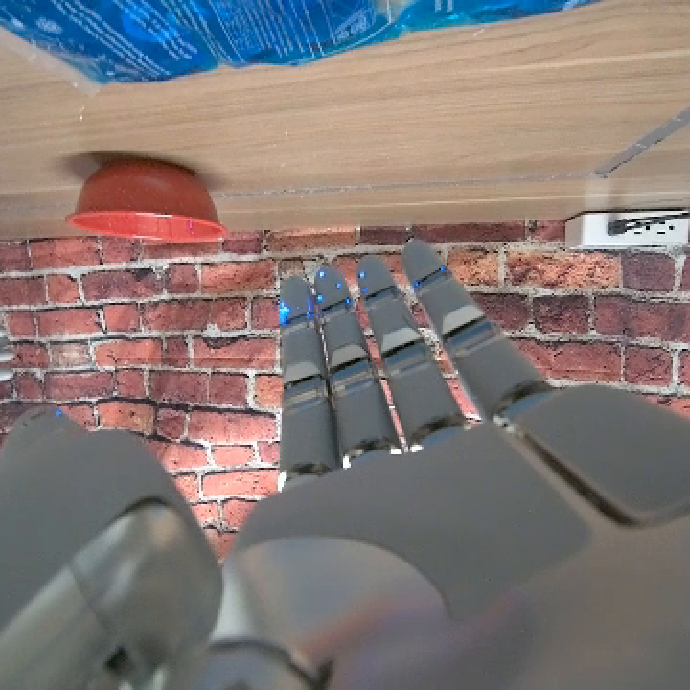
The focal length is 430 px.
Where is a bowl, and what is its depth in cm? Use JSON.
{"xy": [146, 198], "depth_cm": 38.9}
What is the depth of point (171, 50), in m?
0.211
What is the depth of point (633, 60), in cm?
24.1
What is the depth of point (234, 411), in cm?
81.3
